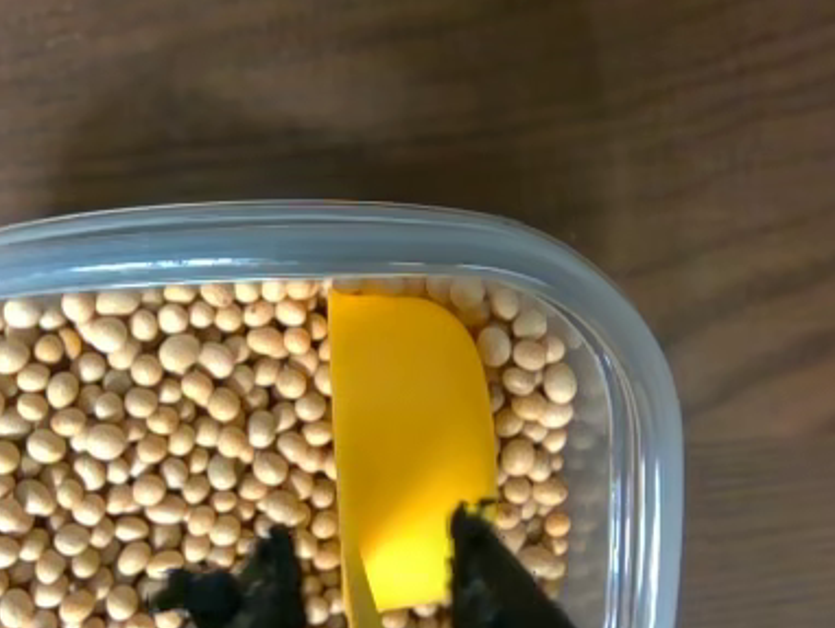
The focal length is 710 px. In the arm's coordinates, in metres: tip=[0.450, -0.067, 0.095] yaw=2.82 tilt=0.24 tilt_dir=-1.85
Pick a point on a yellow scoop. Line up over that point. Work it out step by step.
Yellow scoop: at (414, 425)
Spot straight below the gripper: (354, 487)
Offset right in the picture ≈ 0.011 m
Offset up in the picture ≈ 0.011 m
Picture right, in the arm's axes = (cos(yaw), sin(yaw)) = (cos(2.82), sin(2.82)) = (-0.949, 0.316)
Picture up, in the arm's axes = (-sin(yaw), cos(yaw)) = (-0.316, -0.949)
Move = offset right · picture right + offset up · picture up = 0.011 · (-0.949, 0.316) + 0.011 · (-0.316, -0.949) = (-0.014, -0.007) m
Goal = tip + move = (0.450, -0.067) + (-0.014, -0.007) = (0.436, -0.074) m
Length of the move = √((-0.014)² + (-0.007)²) = 0.016 m
Lined up before moving (within 0.02 m)? 0.016 < 0.02, so yes
